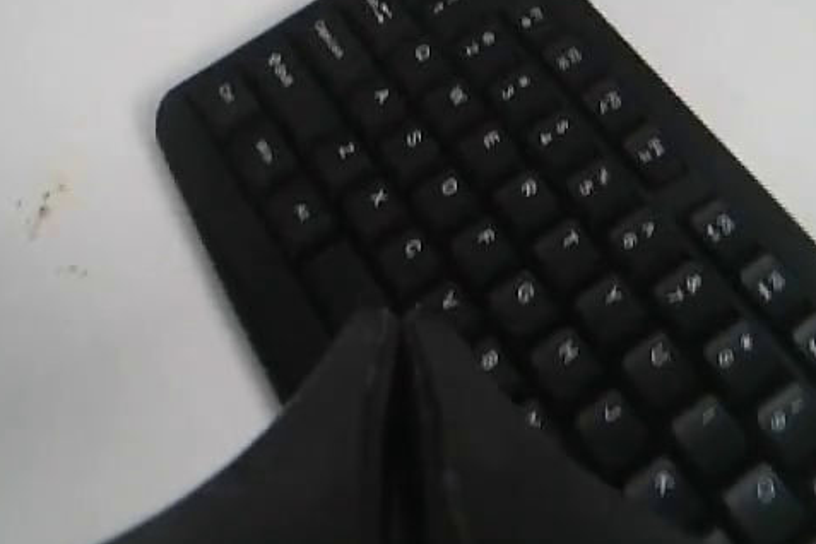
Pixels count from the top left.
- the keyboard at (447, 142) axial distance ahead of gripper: 5.6 in
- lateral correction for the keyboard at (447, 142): right
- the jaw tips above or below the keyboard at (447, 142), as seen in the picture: below
